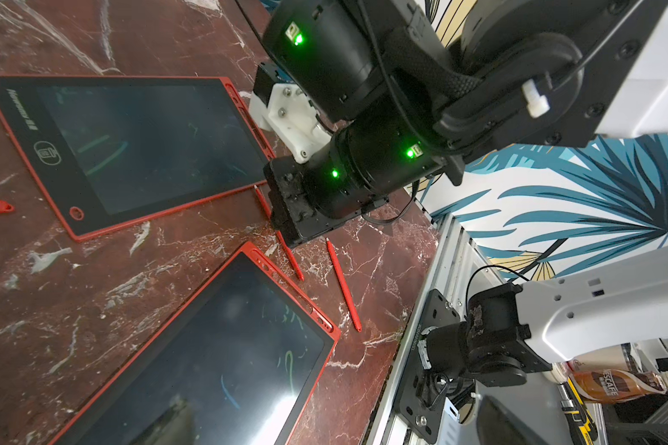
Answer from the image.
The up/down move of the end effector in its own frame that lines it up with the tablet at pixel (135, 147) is 4 cm up.
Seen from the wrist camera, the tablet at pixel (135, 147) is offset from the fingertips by 19 cm left.
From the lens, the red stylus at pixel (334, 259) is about 37 cm away.
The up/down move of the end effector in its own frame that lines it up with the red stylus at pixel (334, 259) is 9 cm down.
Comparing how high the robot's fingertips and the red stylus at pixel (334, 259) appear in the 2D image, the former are lower.
